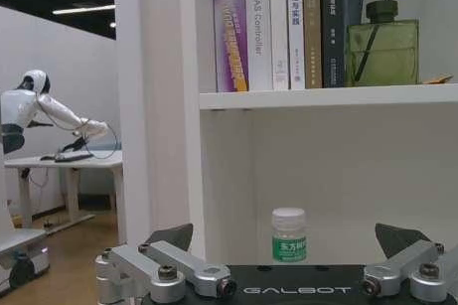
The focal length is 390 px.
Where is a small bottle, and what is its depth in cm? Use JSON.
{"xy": [288, 220], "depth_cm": 44.7}
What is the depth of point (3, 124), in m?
2.411
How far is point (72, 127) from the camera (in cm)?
266.8
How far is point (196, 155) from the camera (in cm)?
44.2
